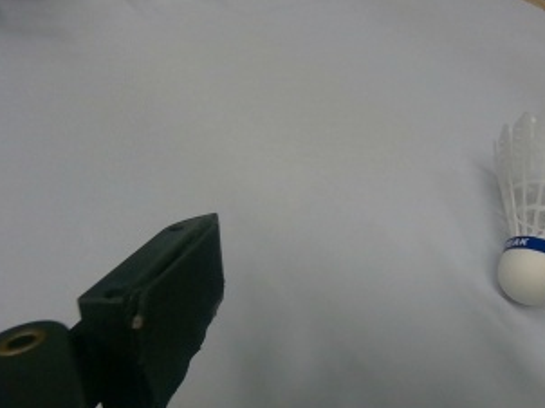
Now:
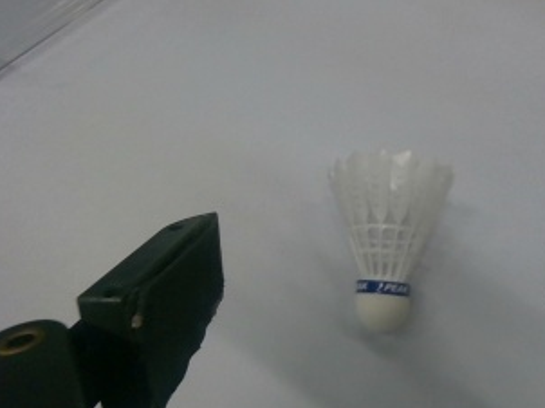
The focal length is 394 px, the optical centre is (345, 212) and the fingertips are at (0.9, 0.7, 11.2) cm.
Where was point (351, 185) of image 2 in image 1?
[515, 144]
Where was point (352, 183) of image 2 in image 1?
[517, 142]
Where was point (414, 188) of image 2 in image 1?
out of view
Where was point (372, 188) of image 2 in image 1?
[537, 145]
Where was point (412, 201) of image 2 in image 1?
out of view
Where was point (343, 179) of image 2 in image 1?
[509, 140]
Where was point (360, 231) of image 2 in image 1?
[519, 189]
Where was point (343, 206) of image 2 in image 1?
[505, 166]
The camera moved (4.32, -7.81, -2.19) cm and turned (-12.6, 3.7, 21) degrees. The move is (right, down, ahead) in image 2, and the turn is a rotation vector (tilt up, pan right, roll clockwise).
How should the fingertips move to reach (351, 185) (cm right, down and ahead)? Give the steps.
In image 1: (515, 144)
Lens distortion: small
Without the rotation = (515, 144) rotated by (12.6, -3.7, -21) degrees = (445, -3)
Disparity in y = -3 - 185 = -188 px
Pixels from centre = -3 - 212 = -215 px
Depth = (focal length * move down - pixels from centre * move ahead) / disparity = (394 * (-7.81) - (-215) * (-2.19)) / (-188) = (-3077.14 - 470.85) / (-188) = -3547.99 / (-188) = 18.9 cm
Right of the camera = (x - centre x) * depth / focal length = (351 - 345) * 18.9 / 394 = 0.3 cm
Down from the camera = (y - centre y) * depth / focal length = (185 - 212) * 18.9 / 394 = -1.3 cm
From the fingertips = (right, down, depth) - fingertips = (0.3, -1.3, 18.9) - (0.9, 0.7, 11.2) = (-0.6, -2.0, 7.7) cm
Would closing now pinch that exact spot? no
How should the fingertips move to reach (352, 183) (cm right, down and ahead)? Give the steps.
In image 1: (517, 142)
Lens distortion: small
Without the rotation = (517, 142) rotated by (12.6, -3.7, -21) degrees = (446, -6)
Disparity in y = -6 - 183 = -189 px
Pixels from centre = -6 - 212 = -218 px
Depth = (focal length * move down - pixels from centre * move ahead) / disparity = (394 * (-7.81) - (-218) * (-2.19)) / (-189) = (-3077.14 - 477.42) / (-189) = -3554.56 / (-189) = 18.8 cm
Right of the camera = (x - centre x) * depth / focal length = (352 - 345) * 18.8 / 394 = 0.3 cm
Down from the camera = (y - centre y) * depth / focal length = (183 - 212) * 18.8 / 394 = -1.4 cm
From the fingertips = (right, down, depth) - fingertips = (0.3, -1.4, 18.8) - (0.9, 0.7, 11.2) = (-0.6, -2.1, 7.6) cm
Would closing now pinch that exact spot? no
